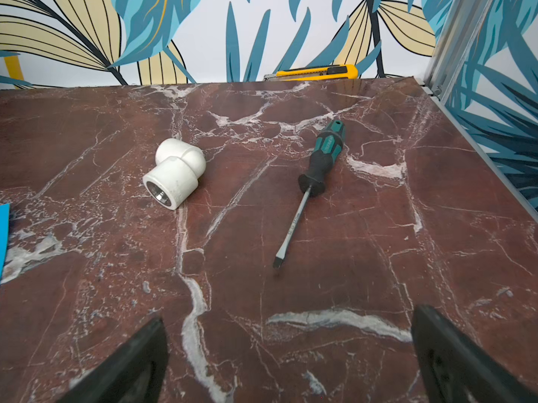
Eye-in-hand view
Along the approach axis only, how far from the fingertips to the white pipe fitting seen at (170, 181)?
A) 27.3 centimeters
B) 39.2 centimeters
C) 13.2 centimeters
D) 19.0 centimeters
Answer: C) 13.2 centimeters
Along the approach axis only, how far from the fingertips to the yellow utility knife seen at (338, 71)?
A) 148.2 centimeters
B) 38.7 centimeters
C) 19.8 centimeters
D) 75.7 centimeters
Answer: B) 38.7 centimeters
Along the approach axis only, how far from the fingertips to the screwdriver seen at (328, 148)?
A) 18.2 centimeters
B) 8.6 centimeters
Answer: A) 18.2 centimeters
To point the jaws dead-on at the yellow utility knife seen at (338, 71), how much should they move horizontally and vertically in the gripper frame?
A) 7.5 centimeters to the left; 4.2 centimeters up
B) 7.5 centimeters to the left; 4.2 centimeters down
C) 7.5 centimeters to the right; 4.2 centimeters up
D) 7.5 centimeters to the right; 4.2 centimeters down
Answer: C) 7.5 centimeters to the right; 4.2 centimeters up
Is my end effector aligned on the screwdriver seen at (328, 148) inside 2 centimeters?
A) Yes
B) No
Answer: B) No
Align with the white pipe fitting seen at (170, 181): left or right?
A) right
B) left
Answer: B) left
